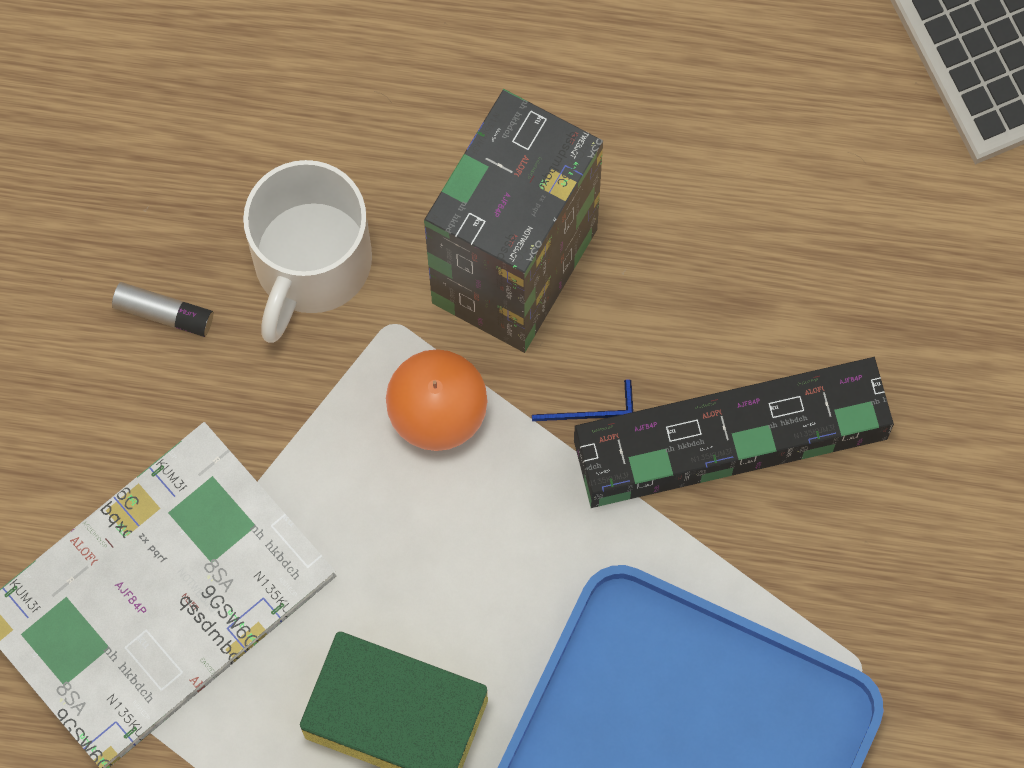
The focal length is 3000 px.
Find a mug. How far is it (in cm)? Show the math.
Pixel: (306, 241)
Opposite edges: (295, 161), (320, 311)
Size in pixels = √((320 − 295)² + (311 − 161)²) = 152 px
Real size ≈ 10.3 cm
Depth = focal length × real size ÷ size in pixels = 3000 × 10.3 ÷ 152 = 203.3 cm
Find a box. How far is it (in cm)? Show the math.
Pixel: (732, 432)
Opposite edges: (580, 467), (885, 397)
Size in pixels = √((885 − 580)² + (467 − 397)²) = 313 px
Real size ≈ 20.2 cm
Depth = focal length × real size ÷ size in pixels = 3000 × 20.2 ÷ 313 = 193.6 cm
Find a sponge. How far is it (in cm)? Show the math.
Pixel: (392, 708)
Opposite edges: (316, 682), (472, 740)
Size in pixels = √((472 − 316)² + (740 − 682)²) = 166 px
Real size ≈ 10.5 cm
Depth = focal length × real size ÷ size in pixels = 3000 × 10.5 ÷ 166 = 189.8 cm
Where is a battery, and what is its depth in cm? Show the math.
Pixel: (162, 309)
Opposite edges: (114, 294), (210, 324)
Size in pixels = √((210 − 114)² + (324 − 294)²) = 101 px
Real size ≈ 6.7 cm
Depth = focal length × real size ÷ size in pixels = 3000 × 6.7 ÷ 101 = 199.0 cm
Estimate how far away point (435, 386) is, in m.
1.911
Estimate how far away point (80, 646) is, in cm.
191.4
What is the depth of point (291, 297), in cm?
196.8
